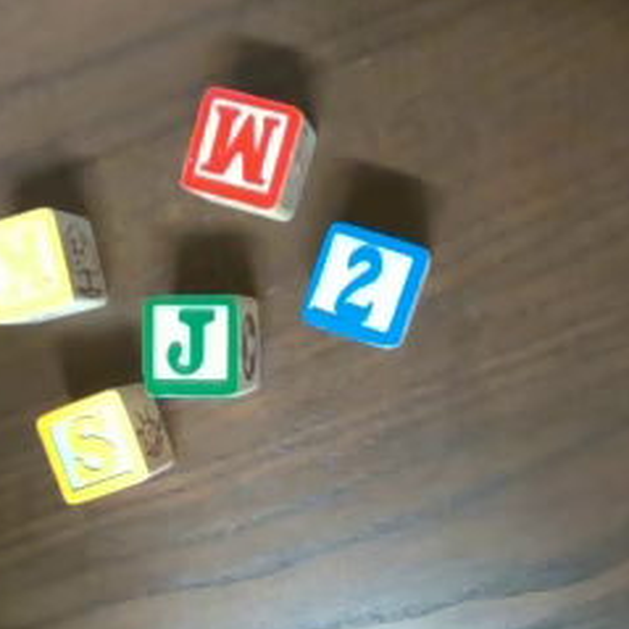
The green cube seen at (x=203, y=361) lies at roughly 10 in from the camera.
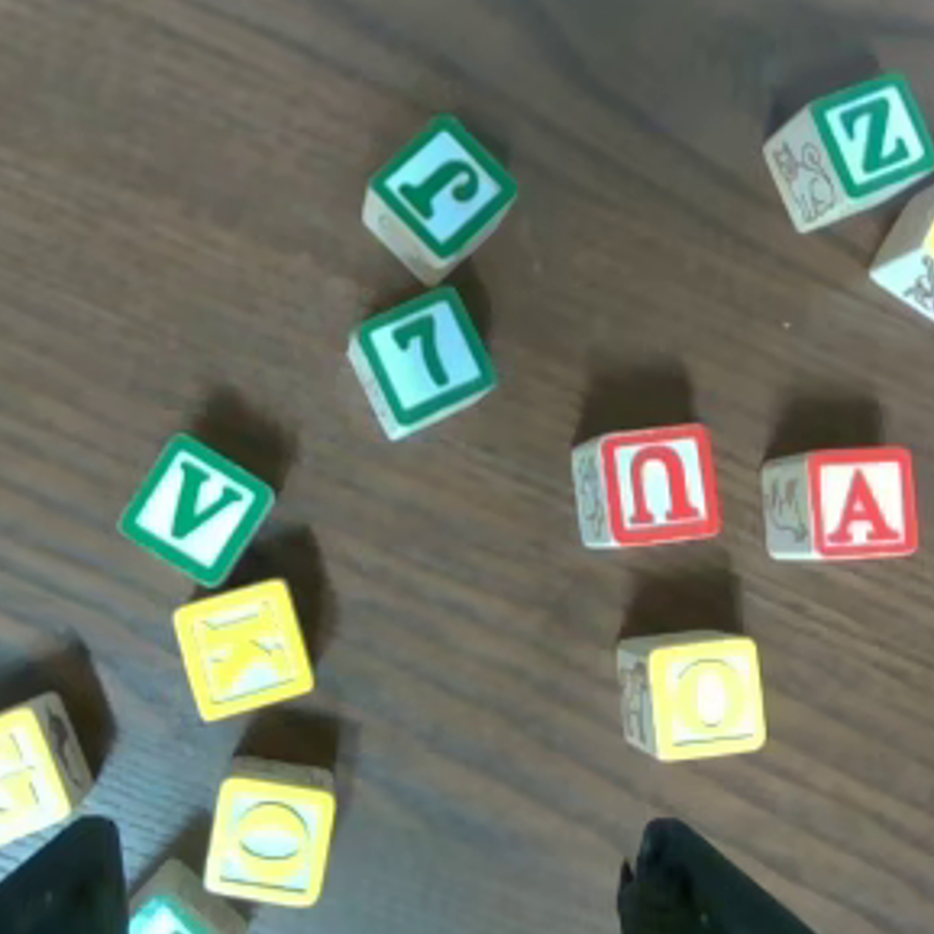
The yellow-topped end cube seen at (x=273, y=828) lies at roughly 11 in from the camera.
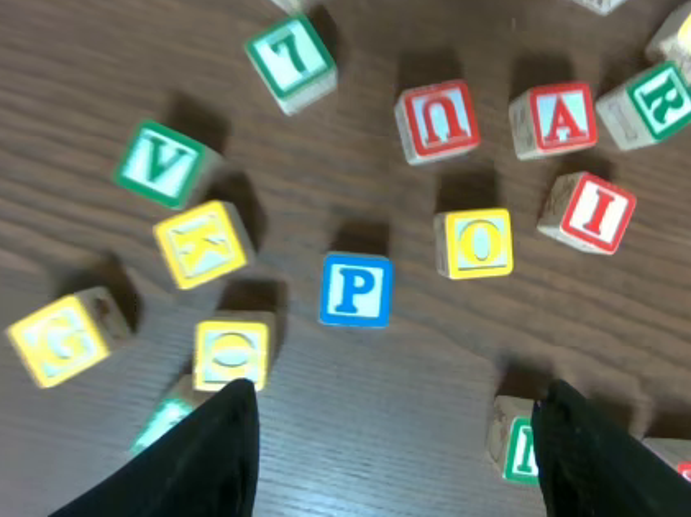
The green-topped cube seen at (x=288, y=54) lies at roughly 9 in from the camera.
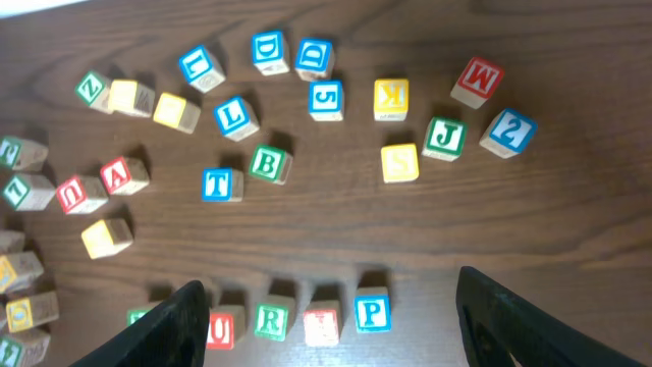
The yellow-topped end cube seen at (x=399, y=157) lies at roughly 11 in from the camera.
